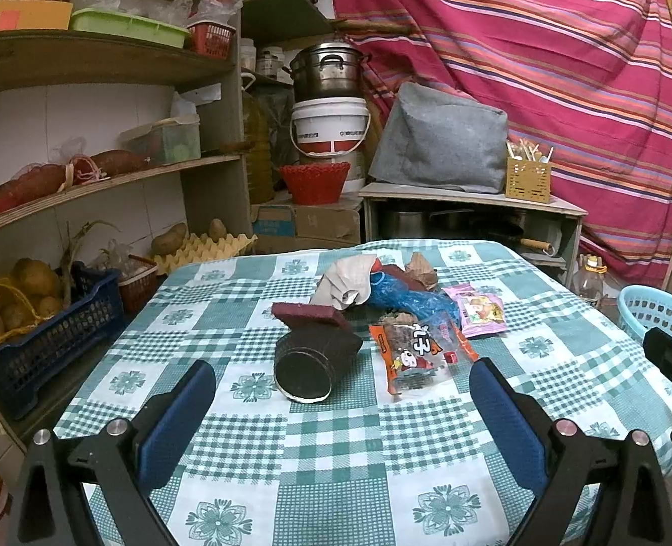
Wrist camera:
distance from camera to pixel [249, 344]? Its depth is about 14.2 inches.
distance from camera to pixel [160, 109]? Its depth is about 30.4 inches.
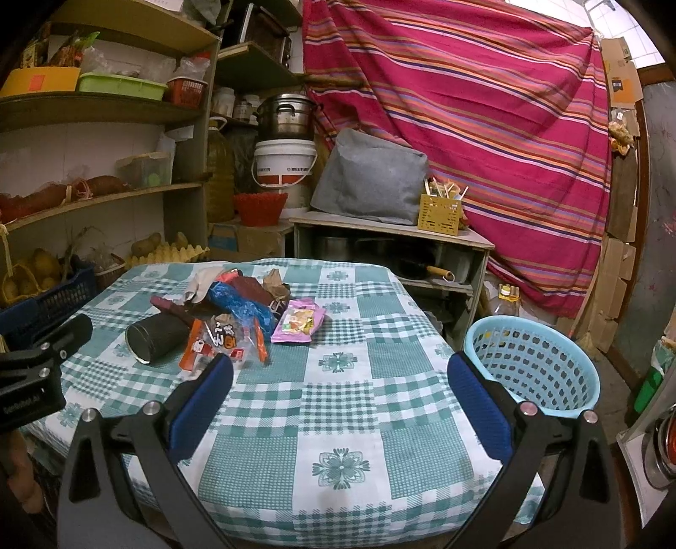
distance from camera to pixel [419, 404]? Its depth is about 9.9 inches.
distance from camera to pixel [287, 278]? Its depth is about 22.9 inches.
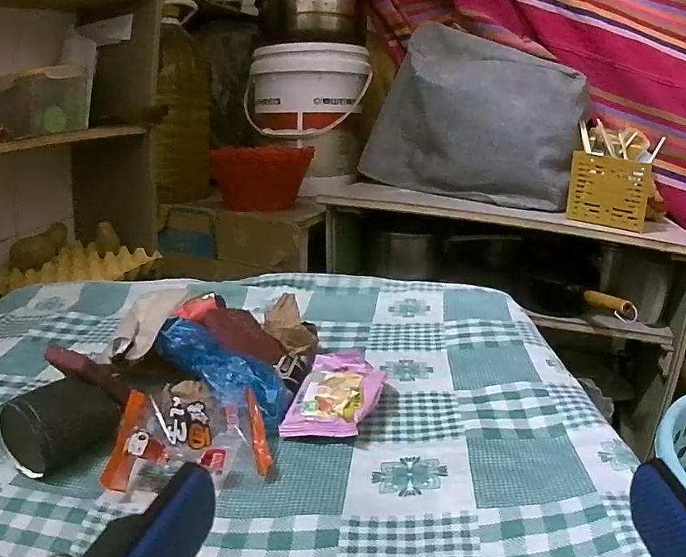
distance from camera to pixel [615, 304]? Its depth is about 29.5 inches.
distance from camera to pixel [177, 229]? Its depth is about 40.0 inches.
